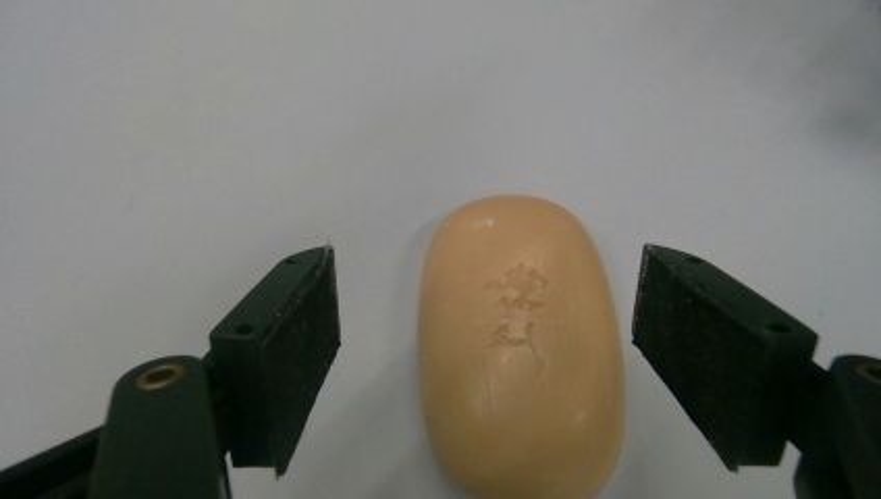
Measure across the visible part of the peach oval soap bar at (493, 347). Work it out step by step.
Actual size ~ 5.6 cm
Endpoints: (418, 347), (618, 347)
Size in the image = 618 - 418 = 200 px
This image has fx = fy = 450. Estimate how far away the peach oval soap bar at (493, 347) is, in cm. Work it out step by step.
Depth = focal length * actual size / size in the image = 450 * 5.6 / 200 = 12.6 cm
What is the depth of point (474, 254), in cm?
13.7
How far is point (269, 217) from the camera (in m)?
0.17
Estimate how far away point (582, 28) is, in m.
0.21
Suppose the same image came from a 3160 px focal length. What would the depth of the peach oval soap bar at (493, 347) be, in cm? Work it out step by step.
Depth = focal length * actual size / size in the image = 3160 * 5.6 / 200 = 88.5 cm
